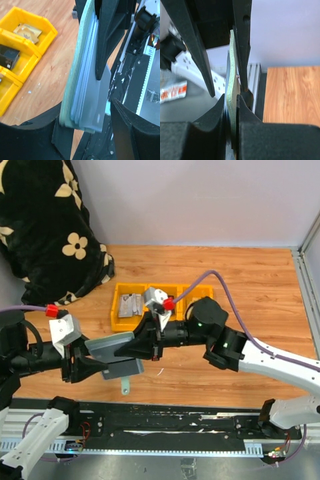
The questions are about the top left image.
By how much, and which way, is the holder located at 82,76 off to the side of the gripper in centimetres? 0.6 to the left
